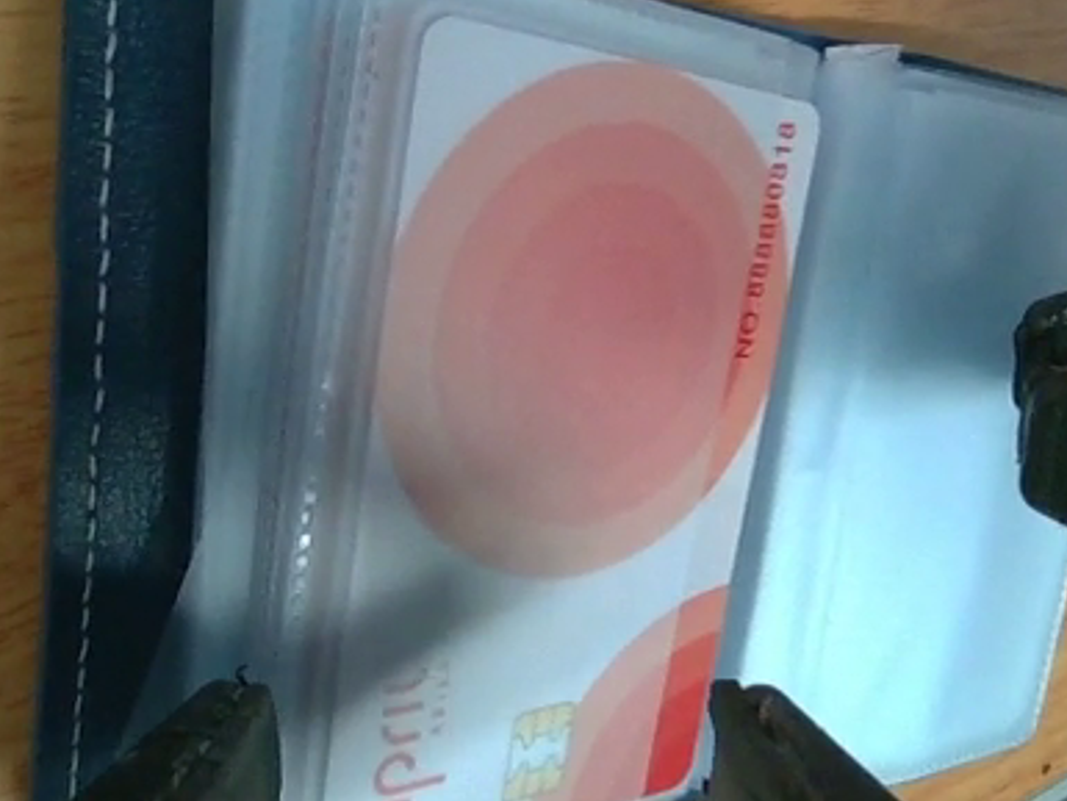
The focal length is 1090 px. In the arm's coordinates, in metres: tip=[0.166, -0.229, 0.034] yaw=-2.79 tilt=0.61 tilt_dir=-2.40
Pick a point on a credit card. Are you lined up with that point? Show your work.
Credit card: pixel (577, 342)
Spot straight below the gripper: (417, 677)
Error right in the picture ≈ 0.018 m
Error up in the picture ≈ 0.032 m
Picture right, in the arm's axes = (cos(yaw), sin(yaw)) = (cos(-2.79), sin(-2.79)) = (-0.939, -0.344)
Picture up, in the arm's axes = (-sin(yaw), cos(yaw)) = (0.344, -0.939)
Move = error right * picture right + error up * picture up = 0.018 * (-0.939, -0.344) + 0.032 * (0.344, -0.939) = (-0.006, -0.036) m
New position = tip + move = (0.166, -0.229) + (-0.006, -0.036) = (0.160, -0.265) m
Length of the move = sqrt((-0.006)^2 + (-0.036)^2) = 0.036 m
Lined up (within 0.02 m)? 0.036 >= 0.02, so no
